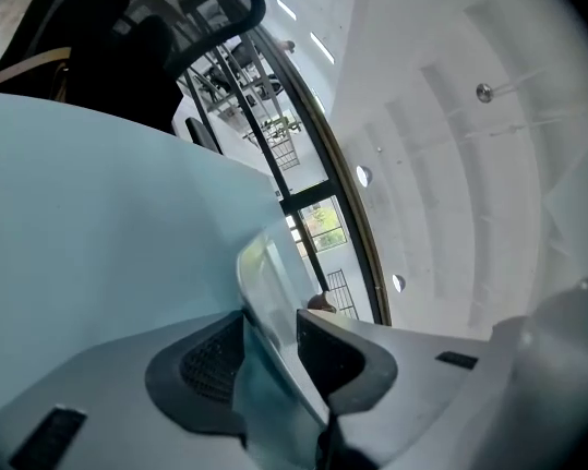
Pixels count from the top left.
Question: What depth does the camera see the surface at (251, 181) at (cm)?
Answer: Estimated at 33.2 centimetres.

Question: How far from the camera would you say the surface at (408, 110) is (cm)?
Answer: 250.7 centimetres, roughly.

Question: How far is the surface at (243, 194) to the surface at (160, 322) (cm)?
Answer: That's roughly 22.7 centimetres.

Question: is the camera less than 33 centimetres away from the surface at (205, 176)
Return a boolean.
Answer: True

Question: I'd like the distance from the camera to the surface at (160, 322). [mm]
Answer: Roughly 71 millimetres.

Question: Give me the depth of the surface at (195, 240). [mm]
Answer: Around 124 millimetres.

